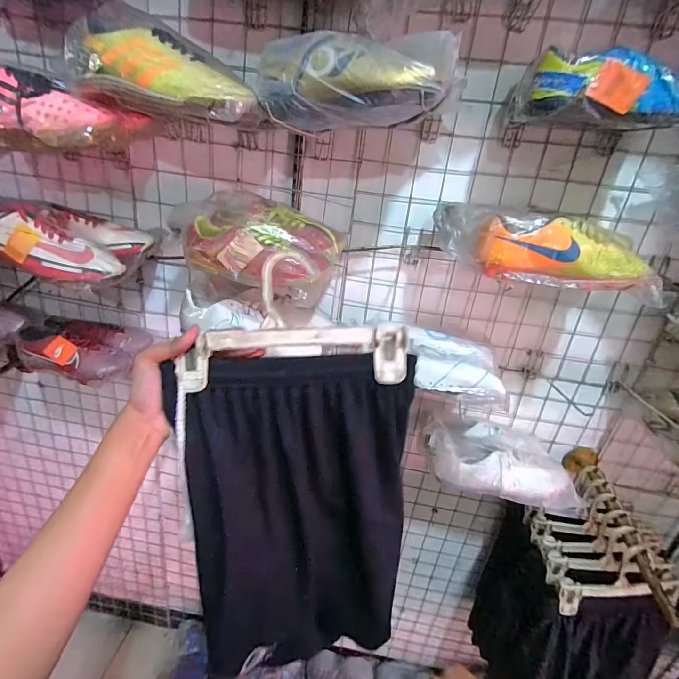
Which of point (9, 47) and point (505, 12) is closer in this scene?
point (505, 12)

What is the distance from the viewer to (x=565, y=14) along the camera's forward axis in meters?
0.505

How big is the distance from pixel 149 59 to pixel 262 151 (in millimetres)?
222

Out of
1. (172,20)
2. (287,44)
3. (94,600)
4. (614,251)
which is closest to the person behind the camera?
(287,44)

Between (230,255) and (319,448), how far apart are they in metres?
0.307

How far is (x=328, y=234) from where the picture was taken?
0.586 m

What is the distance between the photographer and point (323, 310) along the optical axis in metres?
0.737

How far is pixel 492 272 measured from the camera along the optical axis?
519 mm

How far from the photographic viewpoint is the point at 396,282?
70.5cm

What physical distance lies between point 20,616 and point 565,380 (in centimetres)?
84.5

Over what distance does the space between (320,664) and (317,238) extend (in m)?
1.355

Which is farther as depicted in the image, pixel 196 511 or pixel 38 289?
pixel 38 289

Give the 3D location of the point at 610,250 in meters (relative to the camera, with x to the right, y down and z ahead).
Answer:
(0.365, -0.122, 0.494)

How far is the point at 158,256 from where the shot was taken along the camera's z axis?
0.681 meters

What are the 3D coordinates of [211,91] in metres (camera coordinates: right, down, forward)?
(-0.158, -0.306, 0.428)

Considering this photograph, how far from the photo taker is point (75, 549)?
0.306 metres

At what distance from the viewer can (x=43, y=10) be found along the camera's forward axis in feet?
1.862

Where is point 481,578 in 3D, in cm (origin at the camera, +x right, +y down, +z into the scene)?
(36.8, 61.8, 97.6)

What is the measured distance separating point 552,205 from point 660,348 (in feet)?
1.145

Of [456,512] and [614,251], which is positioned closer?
[614,251]

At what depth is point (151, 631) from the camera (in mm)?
1232

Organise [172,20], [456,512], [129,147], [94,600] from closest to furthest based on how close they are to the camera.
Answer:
1. [172,20]
2. [129,147]
3. [456,512]
4. [94,600]

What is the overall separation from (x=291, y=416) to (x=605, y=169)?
63.0cm
